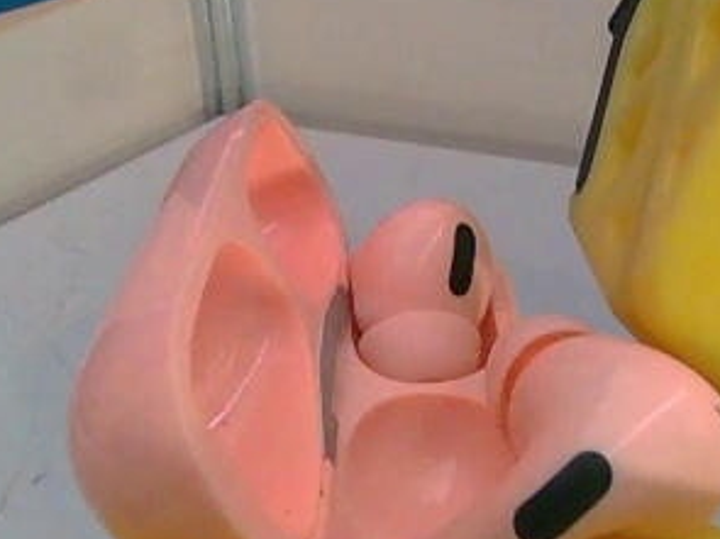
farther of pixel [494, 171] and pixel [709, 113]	Pixel [494, 171].
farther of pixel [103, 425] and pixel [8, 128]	Pixel [8, 128].
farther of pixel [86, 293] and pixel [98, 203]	Pixel [98, 203].
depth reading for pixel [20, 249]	0.62 m.
